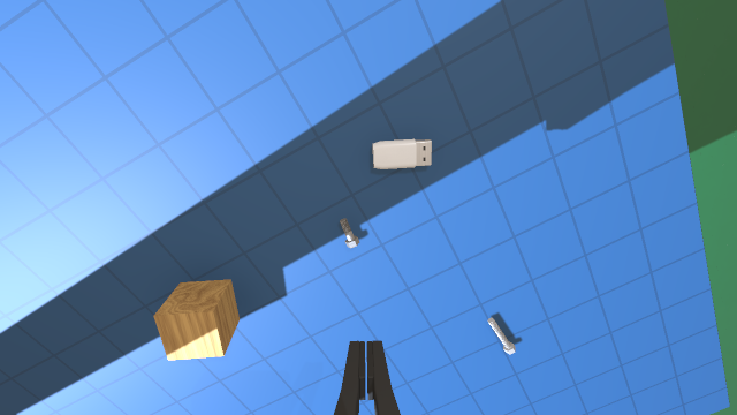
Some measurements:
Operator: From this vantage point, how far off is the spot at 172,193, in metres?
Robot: Approx. 0.249 metres.
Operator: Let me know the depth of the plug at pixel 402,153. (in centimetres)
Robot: Approx. 24.1 centimetres.
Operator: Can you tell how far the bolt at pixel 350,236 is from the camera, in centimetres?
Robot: Approx. 26.4 centimetres.
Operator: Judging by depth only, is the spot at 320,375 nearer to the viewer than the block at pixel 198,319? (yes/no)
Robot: No.
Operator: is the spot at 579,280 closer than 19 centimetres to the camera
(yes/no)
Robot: No.
